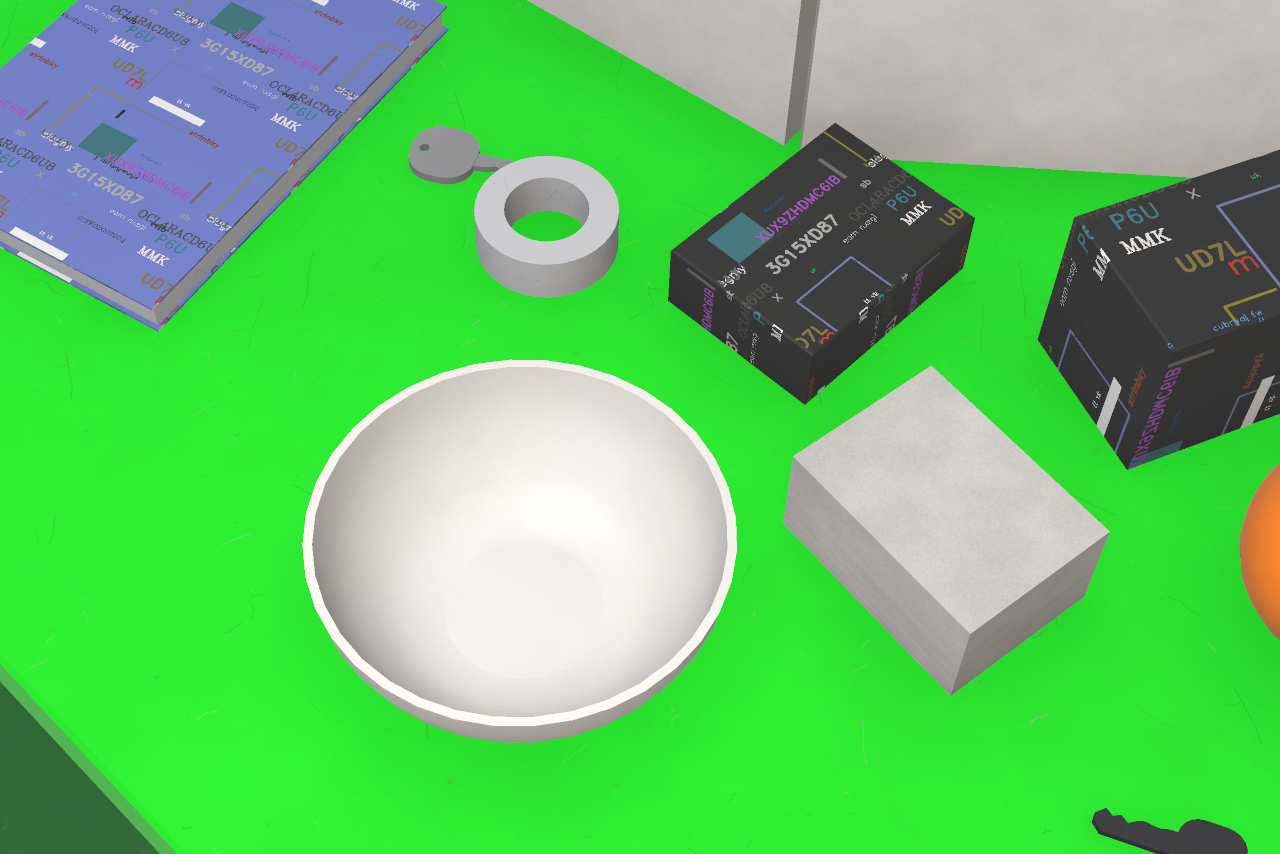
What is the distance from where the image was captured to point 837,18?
0.733 metres

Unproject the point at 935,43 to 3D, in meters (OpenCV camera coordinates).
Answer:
(0.109, -0.142, 0.740)

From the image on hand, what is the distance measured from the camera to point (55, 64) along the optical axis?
0.797m

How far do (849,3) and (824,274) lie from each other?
0.100m

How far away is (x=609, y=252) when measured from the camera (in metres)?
0.751

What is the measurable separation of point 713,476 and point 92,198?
277 mm

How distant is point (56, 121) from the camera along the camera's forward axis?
0.779 meters

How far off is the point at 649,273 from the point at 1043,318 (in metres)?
0.149

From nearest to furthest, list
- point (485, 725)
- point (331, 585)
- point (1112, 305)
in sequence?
point (485, 725)
point (331, 585)
point (1112, 305)

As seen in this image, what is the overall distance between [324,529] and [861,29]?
27.4 cm

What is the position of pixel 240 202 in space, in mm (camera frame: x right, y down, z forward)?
(-151, -85, 757)

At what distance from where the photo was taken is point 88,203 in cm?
75.5

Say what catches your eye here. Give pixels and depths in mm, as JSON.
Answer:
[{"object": "box", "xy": [819, 261], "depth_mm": 725}, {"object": "key", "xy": [449, 156], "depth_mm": 786}]

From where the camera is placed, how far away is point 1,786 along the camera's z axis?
5.291 feet

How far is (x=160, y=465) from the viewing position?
27.66 inches

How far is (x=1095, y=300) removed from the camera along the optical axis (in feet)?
2.272

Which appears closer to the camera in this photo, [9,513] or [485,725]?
[485,725]

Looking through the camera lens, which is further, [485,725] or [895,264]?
[895,264]
